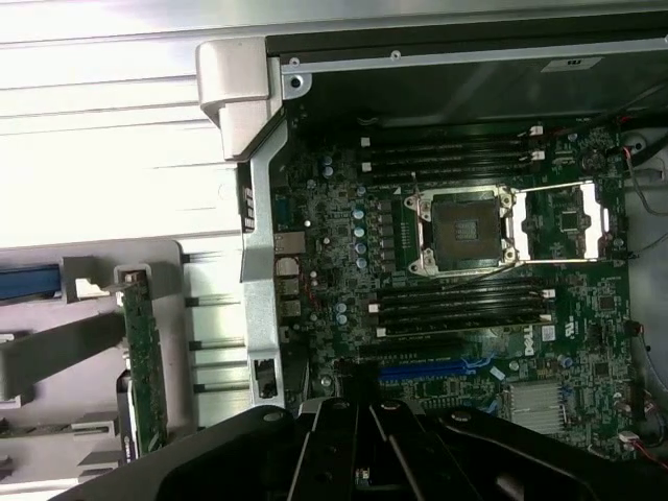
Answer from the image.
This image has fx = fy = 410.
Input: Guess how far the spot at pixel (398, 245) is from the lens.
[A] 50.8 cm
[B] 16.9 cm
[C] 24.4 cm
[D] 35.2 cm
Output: D
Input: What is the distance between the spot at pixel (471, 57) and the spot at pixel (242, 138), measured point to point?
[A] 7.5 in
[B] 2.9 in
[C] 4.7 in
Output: C
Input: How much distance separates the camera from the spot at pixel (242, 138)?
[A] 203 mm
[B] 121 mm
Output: A
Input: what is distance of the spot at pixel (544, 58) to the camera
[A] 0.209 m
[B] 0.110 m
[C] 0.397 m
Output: A
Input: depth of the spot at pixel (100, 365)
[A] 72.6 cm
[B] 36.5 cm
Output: B
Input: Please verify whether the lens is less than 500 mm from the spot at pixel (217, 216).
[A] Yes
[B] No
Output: A
